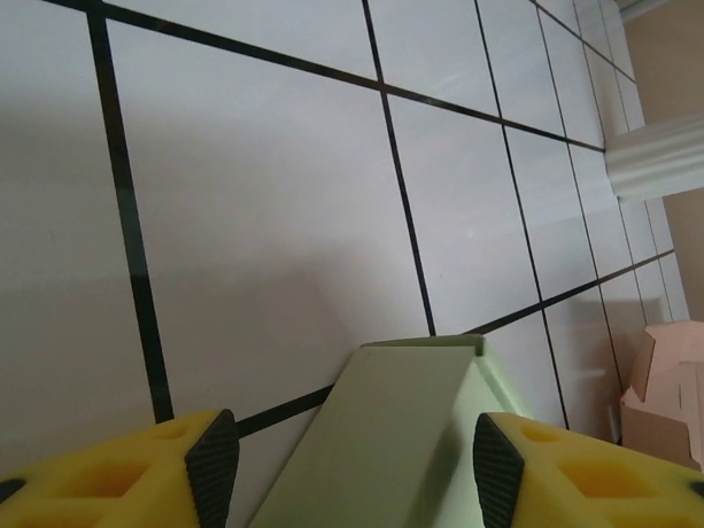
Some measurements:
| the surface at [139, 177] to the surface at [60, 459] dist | 6 centimeters |
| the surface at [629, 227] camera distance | 40 centimeters |
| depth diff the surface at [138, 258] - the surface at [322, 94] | -5 centimeters |
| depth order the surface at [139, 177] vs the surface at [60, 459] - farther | the surface at [139, 177] |
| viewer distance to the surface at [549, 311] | 24 centimeters |
